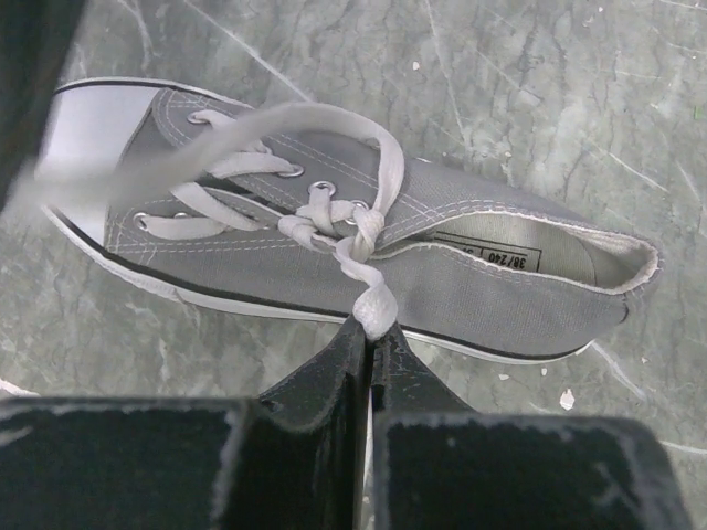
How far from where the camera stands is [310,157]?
176mm

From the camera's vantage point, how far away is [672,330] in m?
0.20

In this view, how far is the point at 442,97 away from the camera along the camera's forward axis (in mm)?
228

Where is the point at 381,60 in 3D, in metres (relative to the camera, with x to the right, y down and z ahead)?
(0.014, -0.101, 0.235)

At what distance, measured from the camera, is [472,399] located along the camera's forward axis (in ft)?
0.67

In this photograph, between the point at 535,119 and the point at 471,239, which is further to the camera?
the point at 535,119

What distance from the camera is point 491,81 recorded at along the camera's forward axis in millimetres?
226

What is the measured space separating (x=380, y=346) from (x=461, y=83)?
16.3cm

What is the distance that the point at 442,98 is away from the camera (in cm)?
22.8

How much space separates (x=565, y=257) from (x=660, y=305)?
80mm

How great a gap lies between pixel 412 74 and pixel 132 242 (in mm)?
148

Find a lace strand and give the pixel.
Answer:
(373, 311)

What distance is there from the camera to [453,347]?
176 mm

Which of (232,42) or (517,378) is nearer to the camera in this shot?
(517,378)

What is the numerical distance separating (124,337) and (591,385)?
21.1cm

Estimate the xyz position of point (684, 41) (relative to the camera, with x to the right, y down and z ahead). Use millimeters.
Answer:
(160, -108, 216)

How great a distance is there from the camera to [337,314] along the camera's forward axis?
194mm

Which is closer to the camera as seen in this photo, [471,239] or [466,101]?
[471,239]
